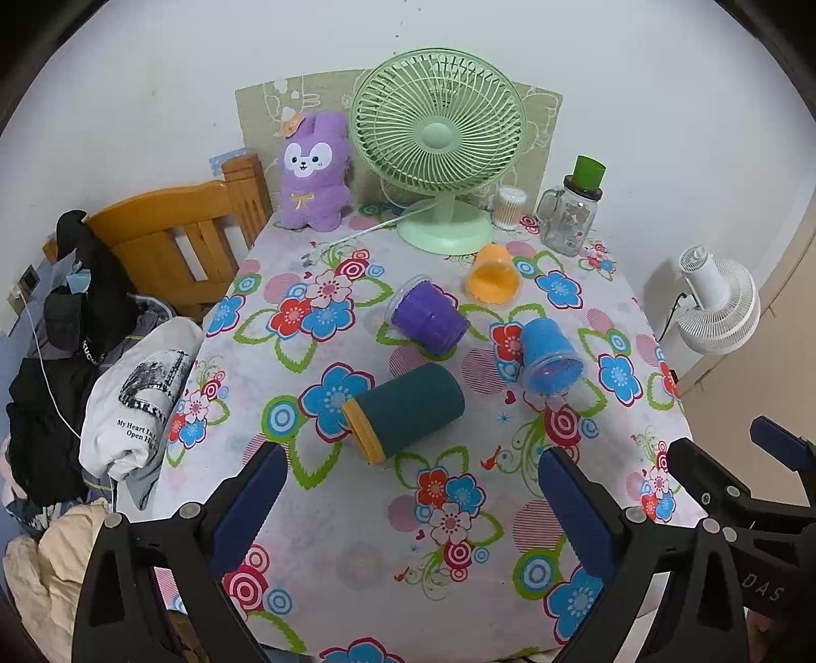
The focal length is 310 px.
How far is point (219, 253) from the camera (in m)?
0.633
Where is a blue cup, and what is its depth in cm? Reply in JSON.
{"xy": [551, 374], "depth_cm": 36.1}
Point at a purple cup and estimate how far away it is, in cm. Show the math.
Location: (423, 314)
Edge pixels: (407, 336), (447, 297)
Size in pixels = sqrt((447 - 407)^2 + (336 - 297)^2) = 56 px
Actual size: about 6.5 cm
Distance = focal length * actual size / size in pixels = 310 * 6.5 / 56 = 36.0 cm
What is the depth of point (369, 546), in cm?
25.6
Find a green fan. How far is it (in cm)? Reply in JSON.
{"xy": [437, 120], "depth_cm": 28.4}
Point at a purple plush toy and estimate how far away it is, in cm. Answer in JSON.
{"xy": [315, 157], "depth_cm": 43.6}
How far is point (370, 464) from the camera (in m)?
0.305
